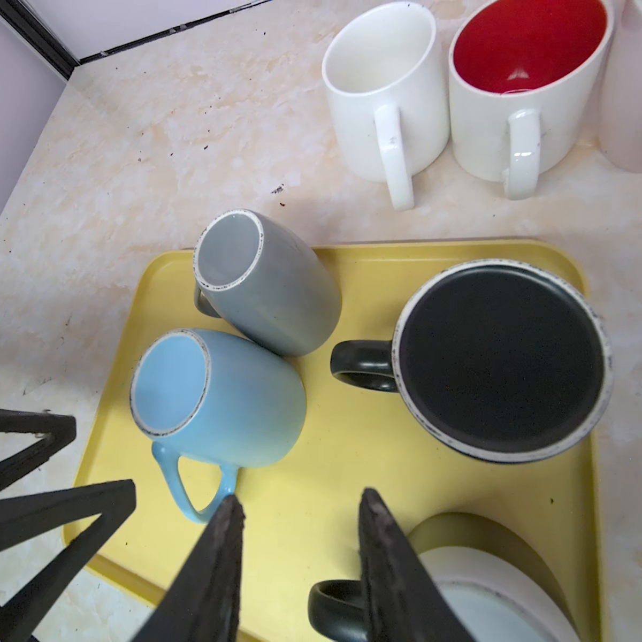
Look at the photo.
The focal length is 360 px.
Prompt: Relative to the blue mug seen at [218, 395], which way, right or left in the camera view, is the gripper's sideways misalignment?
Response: right

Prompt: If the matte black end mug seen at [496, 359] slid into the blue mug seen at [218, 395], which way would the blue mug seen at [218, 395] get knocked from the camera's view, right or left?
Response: left

